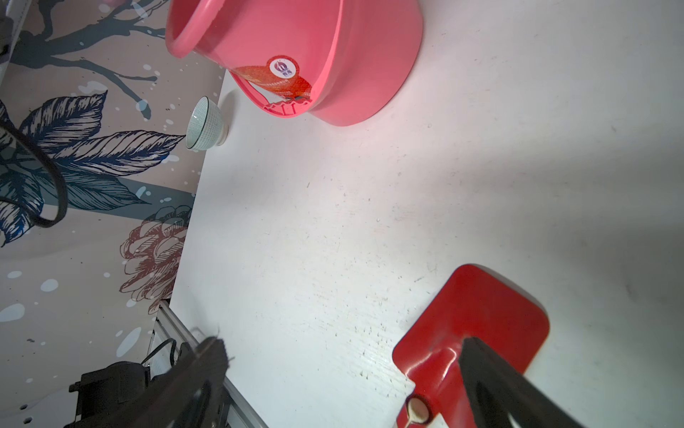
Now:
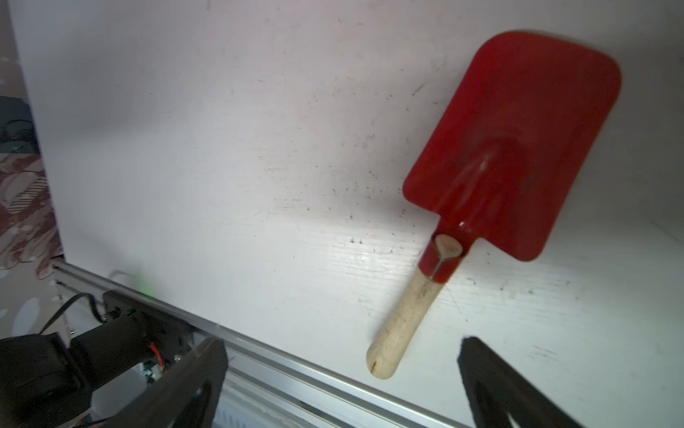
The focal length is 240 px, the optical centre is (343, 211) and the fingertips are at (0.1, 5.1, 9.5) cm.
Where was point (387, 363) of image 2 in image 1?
out of view
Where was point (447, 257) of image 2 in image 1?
[414, 421]
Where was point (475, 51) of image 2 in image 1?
[453, 270]
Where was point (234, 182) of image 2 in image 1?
[293, 294]
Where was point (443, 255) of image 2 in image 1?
[411, 418]
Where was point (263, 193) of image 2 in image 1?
[309, 310]
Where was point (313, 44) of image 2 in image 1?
[360, 227]
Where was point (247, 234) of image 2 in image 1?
[291, 336]
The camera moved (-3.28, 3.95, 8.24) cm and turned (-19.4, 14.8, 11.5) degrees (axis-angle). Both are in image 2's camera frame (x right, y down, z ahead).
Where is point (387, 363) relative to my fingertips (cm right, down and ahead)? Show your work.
Match in image 1: out of view, so can't triangulate
Estimated depth ≈ 15.7 cm
Right of the camera ≈ 2.9 cm
Down from the camera ≈ 9.3 cm
From the fingertips = (right, down, depth) − fingertips = (2.9, 9.3, 15.7) − (0.1, 5.1, 9.5) = (2.8, 4.2, 6.2) cm
Is that point where the fingertips would close? no
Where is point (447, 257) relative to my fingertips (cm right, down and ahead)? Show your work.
Match in image 1: (414, 421)
Lens distortion: small
With the camera's turn undone = (414, 421) rotated by (19.4, -14.8, -11.5) degrees = (367, 293)
Shift in x = 367 − 447 = -80 px
Pixels from centre = 367 − 343 = 24 px
Depth = (focal length × move right − pixels from centre × move ahead) ÷ shift = (240 × (-3.28) − 24 × 8.24) ÷ (-80) = (-787.2 − 197.76) ÷ (-80) = -984.96 ÷ (-80) = 12.3 cm
Right of the camera ≈ 5.4 cm
Down from the camera ≈ 2.2 cm
From the fingertips = (right, down, depth) − fingertips = (5.4, 2.2, 12.3) − (0.1, 5.1, 9.5) = (5.3, -2.9, 2.8) cm
Is that point where the fingertips would close? no
